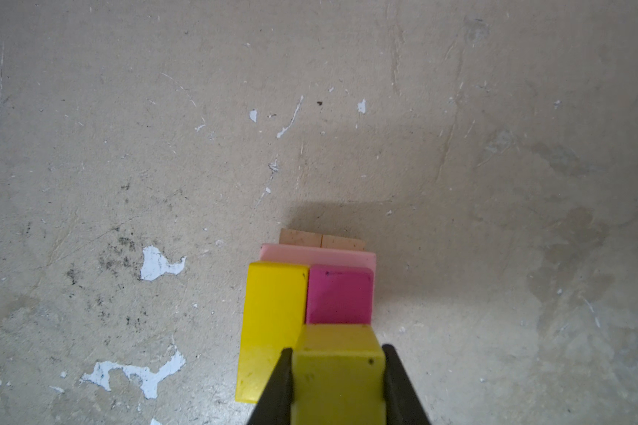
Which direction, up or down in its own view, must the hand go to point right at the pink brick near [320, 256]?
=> up
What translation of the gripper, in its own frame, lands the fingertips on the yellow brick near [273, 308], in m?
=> left 0.025, up 0.002, forward 0.024
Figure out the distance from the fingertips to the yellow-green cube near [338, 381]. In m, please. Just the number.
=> 0.017
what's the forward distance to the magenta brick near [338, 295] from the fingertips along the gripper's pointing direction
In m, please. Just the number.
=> 0.025
